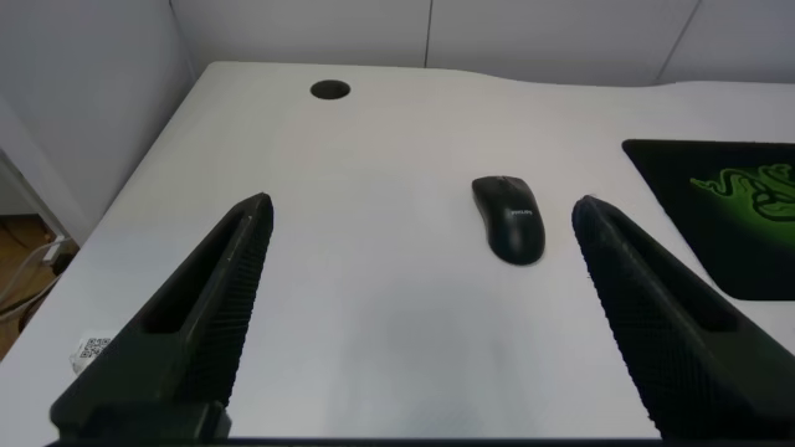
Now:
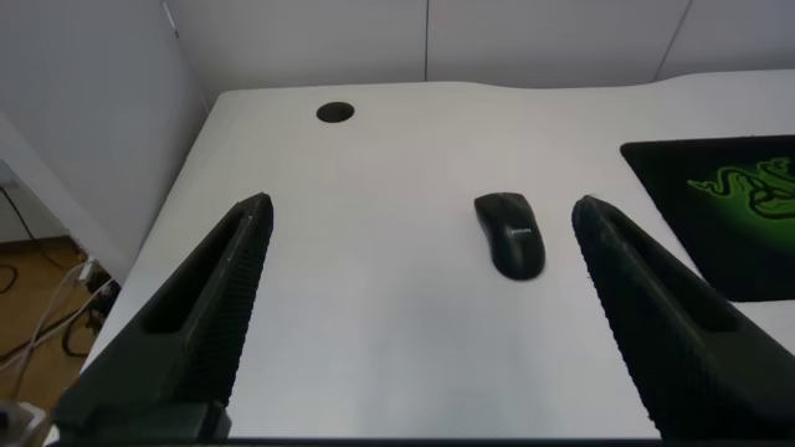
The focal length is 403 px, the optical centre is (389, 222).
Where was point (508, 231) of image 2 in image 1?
[507, 213]
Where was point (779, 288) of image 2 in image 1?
[785, 289]
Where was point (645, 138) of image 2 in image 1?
[647, 136]
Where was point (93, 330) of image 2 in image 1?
hidden
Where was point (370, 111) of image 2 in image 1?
[367, 92]
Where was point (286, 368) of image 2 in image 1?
[258, 343]
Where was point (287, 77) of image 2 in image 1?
[281, 53]
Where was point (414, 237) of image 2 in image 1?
[406, 217]
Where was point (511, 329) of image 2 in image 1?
[507, 315]
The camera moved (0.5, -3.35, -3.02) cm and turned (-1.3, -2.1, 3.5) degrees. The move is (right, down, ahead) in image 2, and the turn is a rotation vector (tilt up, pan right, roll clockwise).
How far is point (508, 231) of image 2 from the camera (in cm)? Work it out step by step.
Same point in image 1: (507, 213)
Lens distortion: small
Corrected for the turn = (507, 213) rotated by (1.3, 2.1, -3.5) degrees = (522, 196)
Parallax in y = 196 − 231 = -35 px
Pixels from centre = 196 − 222 = -26 px
Depth = (focal length × move down − pixels from centre × move ahead) ÷ parallax = (403 × (-3.35) − (-26) × (-3.02)) ÷ (-35) = (-1350.05 − 78.52) ÷ (-35) = -1428.57 ÷ (-35) = 40.8 cm
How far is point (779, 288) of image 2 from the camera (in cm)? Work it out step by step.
Same point in image 1: (785, 289)
Lens distortion: small
Corrected for the turn = (785, 289) rotated by (1.3, 2.1, -3.5) degrees = (817, 256)
Parallax in x = 817 − 779 = 38 px
Pixels from centre = 817 − 389 = 428 px
Depth = (focal length × move right − pixels from centre × move ahead) ÷ parallax = (403 × 0.5 − 428 × (-3.02)) ÷ 38 = (201.5 − (-1292.56)) ÷ 38 = 1494.06 ÷ 38 = 39.3 cm
